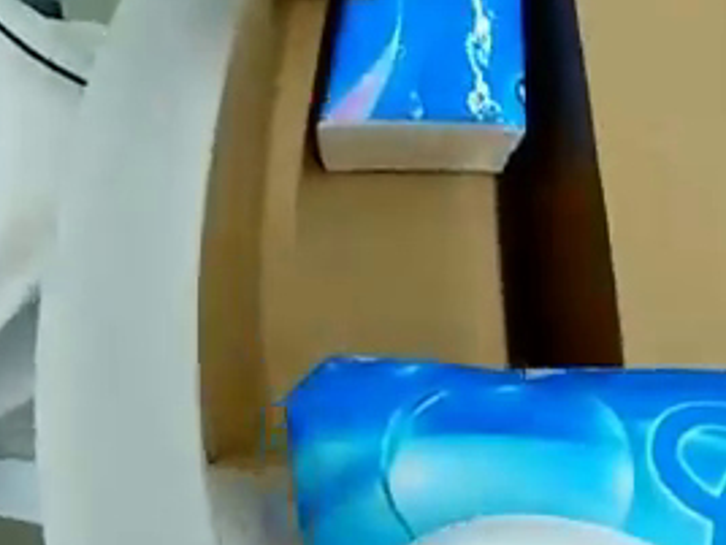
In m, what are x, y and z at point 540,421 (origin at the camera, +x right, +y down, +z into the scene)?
(0.023, 0.020, 0.070)

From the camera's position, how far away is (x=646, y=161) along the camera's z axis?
0.210 metres

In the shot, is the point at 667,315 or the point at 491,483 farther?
the point at 667,315

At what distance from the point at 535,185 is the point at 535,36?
0.086 meters

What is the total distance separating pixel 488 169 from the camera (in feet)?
0.977

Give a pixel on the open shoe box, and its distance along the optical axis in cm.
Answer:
(472,256), 29.1 cm

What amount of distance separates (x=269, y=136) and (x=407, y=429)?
0.892ft

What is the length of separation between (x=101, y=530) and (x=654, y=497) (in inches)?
11.74

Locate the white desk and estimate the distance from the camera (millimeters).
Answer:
[144,256], 309 millimeters

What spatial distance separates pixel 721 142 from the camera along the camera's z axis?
0.212 meters

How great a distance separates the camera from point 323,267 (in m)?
0.296

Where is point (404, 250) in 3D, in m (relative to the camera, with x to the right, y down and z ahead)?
(0.021, -0.011, 0.295)

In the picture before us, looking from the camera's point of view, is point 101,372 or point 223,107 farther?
point 101,372

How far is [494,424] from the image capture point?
71mm

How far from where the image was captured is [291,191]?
0.310 m

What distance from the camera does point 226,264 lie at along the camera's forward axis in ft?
0.783

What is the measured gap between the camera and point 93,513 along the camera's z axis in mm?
271

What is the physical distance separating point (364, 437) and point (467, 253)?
0.737ft

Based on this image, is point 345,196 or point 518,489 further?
point 345,196
